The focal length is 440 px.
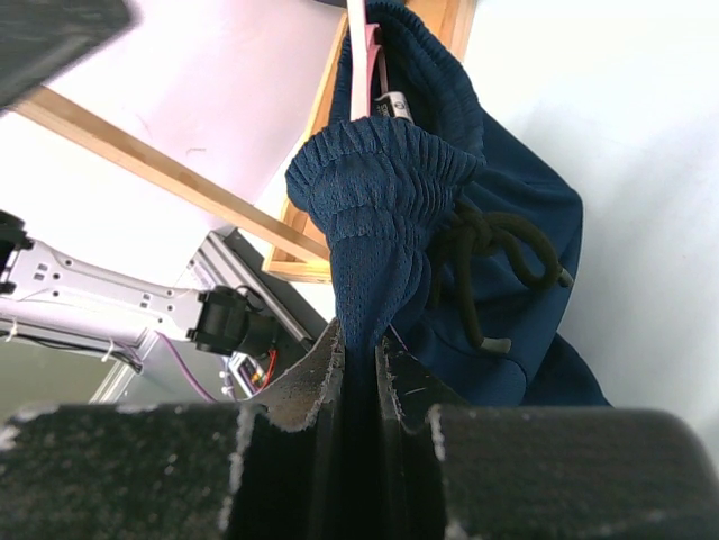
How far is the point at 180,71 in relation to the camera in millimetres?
716

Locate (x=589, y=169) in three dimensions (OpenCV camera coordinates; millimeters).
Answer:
(251, -116, 487)

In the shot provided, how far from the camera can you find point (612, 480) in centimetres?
3.1

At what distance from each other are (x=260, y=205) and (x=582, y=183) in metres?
0.56

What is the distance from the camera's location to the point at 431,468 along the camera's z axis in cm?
3.3

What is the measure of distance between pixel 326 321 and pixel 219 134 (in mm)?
424

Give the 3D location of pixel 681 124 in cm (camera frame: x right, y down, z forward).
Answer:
(32.7, -15.3, 44.8)

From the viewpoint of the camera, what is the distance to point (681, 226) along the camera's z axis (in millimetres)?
417

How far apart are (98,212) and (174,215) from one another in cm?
12.9

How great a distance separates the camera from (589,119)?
507 millimetres

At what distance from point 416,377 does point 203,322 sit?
51.1 cm

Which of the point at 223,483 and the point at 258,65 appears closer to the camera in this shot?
the point at 223,483

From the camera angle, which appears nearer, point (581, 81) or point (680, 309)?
point (680, 309)

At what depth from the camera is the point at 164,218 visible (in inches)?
32.43

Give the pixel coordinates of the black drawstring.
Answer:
(464, 279)

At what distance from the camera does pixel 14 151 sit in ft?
2.09

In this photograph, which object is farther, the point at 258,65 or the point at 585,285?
the point at 258,65

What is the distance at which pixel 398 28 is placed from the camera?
8.04 inches
